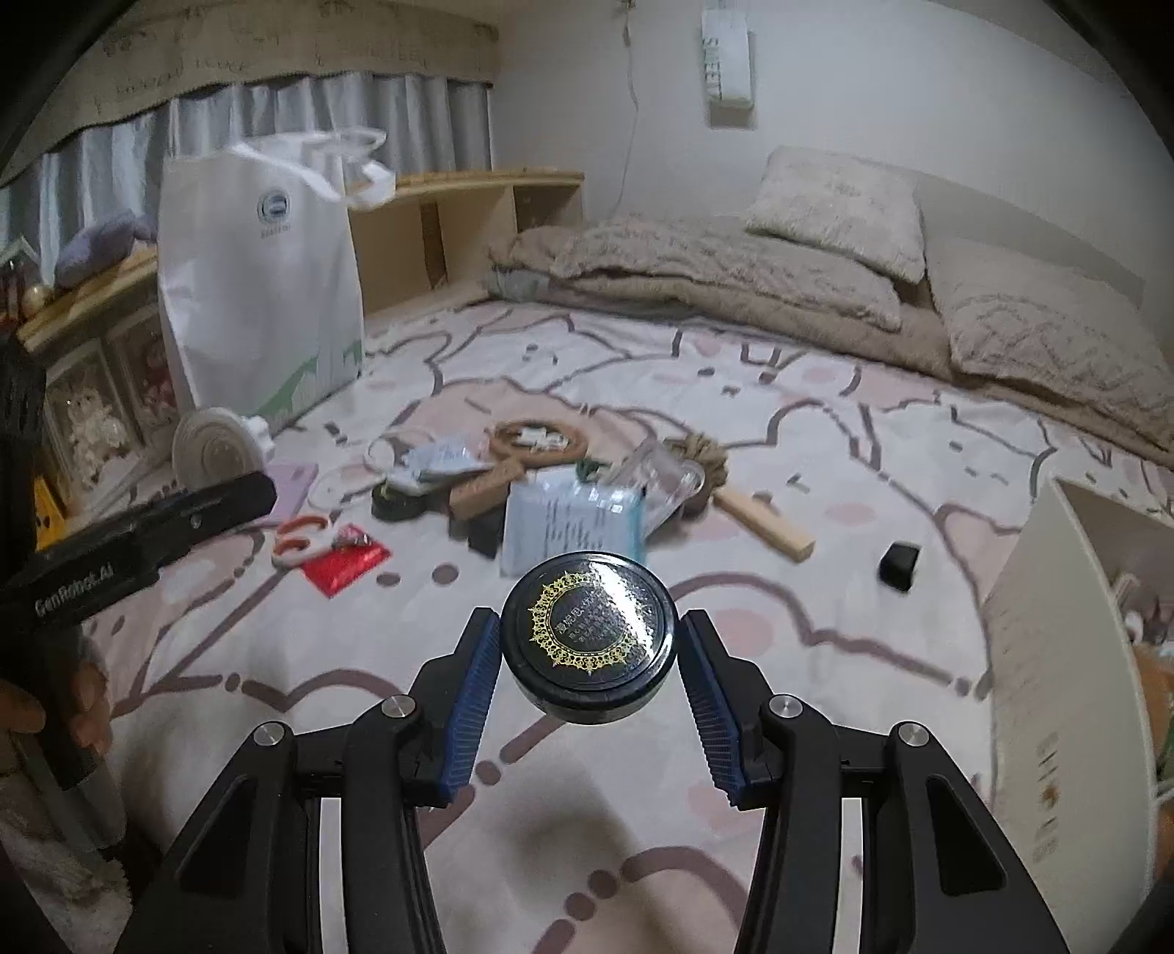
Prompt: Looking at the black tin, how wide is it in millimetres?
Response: The black tin measures 44 millimetres across.

